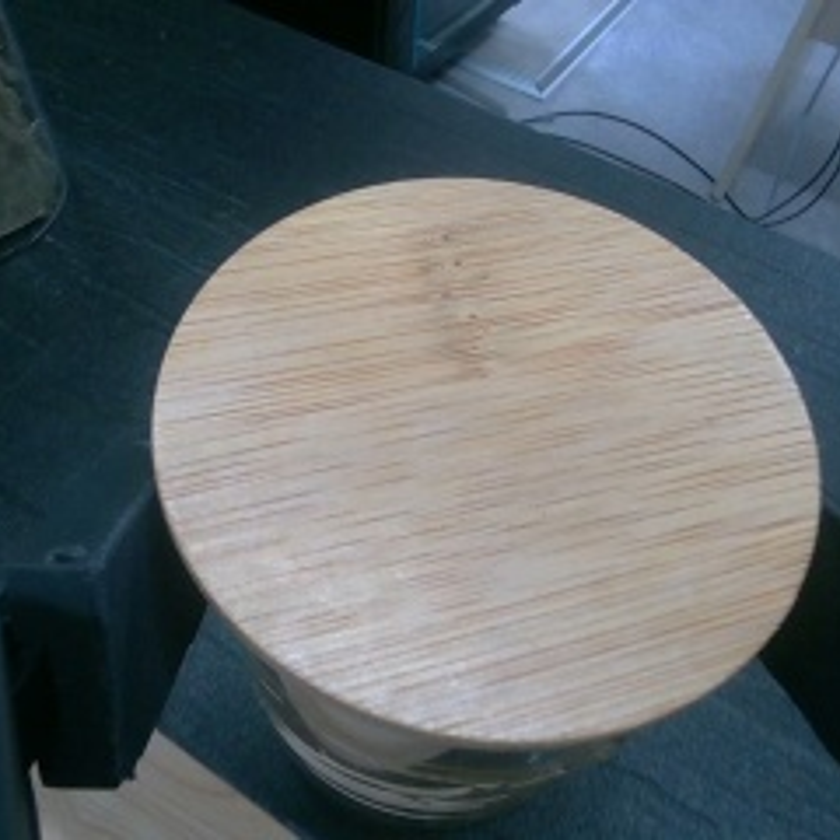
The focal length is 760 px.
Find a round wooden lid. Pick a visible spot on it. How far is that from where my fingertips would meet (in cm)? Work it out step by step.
Where the fingertips would meet: pixel (457, 478), depth ≈ 11.2 cm
Round wooden lid: pixel (484, 442), depth ≈ 7.5 cm
Ahead = object depth - fingertip depth = 7.5 - 11.2 = -3.7 cm
Right of the fingertips ≈ 0.0 cm
Down from the fingertips ≈ -0.6 cm
Straight-line distance = √(ahead² + right² + down²) = √((-3.7)² + 0.0² + (-0.6)²) = 3.7 cm
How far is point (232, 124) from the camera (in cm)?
21.6
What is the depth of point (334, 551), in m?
0.069
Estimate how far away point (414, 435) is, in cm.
7.5
